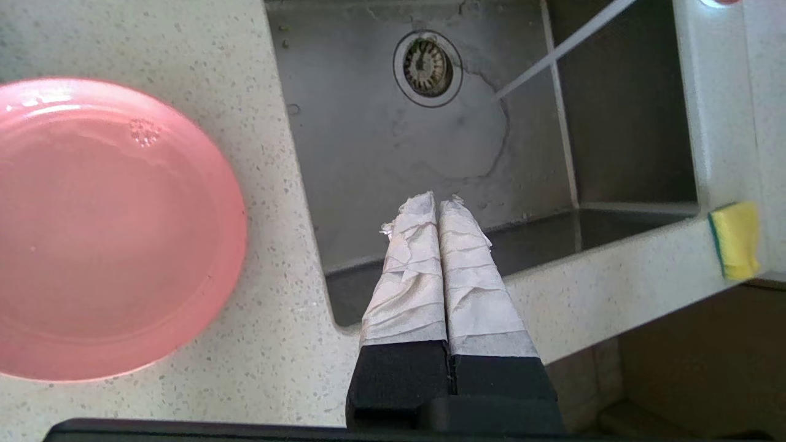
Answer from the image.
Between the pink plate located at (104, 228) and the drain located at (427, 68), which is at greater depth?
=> The drain.
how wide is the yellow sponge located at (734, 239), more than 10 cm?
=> No.
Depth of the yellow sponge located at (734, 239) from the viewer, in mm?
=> 494 mm.
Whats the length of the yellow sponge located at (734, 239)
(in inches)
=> 3.9 in.
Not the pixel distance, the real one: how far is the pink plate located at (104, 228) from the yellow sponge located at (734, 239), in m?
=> 0.658 m.
